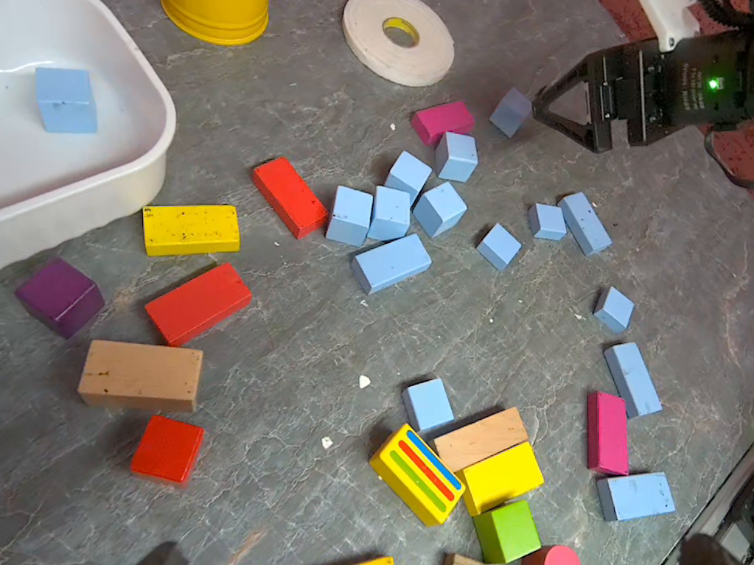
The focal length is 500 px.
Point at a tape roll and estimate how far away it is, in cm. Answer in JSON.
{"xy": [413, 65], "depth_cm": 51.7}
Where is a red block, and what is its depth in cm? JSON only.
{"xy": [186, 311], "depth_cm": 32.5}
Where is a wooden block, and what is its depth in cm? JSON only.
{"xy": [133, 375], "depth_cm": 28.5}
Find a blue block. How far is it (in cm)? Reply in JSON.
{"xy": [64, 87], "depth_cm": 34.0}
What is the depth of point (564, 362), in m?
0.441
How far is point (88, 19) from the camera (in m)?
0.345
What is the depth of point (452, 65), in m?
0.555
